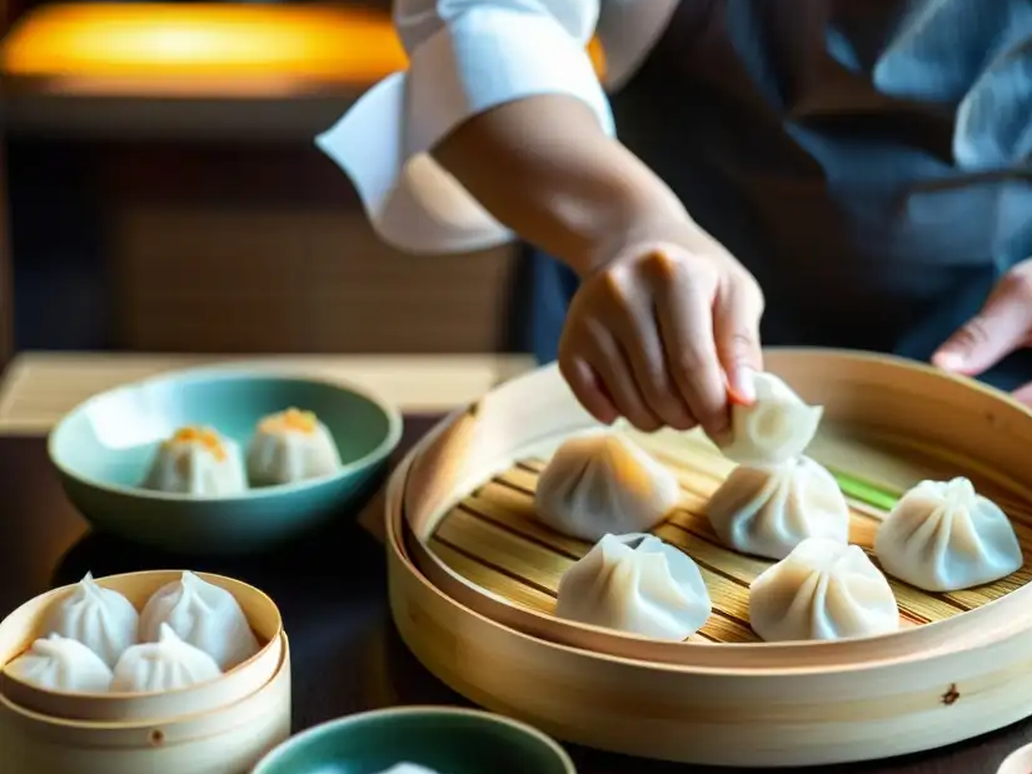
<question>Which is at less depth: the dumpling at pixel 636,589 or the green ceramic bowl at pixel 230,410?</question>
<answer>Should be the dumpling.</answer>
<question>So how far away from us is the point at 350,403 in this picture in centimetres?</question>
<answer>About 130 cm.</answer>
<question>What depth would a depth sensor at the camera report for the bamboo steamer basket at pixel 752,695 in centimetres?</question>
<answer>Maybe 98 cm.</answer>
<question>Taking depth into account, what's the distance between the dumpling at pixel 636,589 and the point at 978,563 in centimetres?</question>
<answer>They're about 16 cm apart.</answer>
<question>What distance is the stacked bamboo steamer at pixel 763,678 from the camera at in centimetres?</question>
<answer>Estimated at 98 cm.</answer>
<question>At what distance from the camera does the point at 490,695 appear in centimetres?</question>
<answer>About 103 cm from the camera.</answer>
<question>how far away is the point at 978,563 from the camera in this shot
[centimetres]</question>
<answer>Its depth is about 110 cm.</answer>
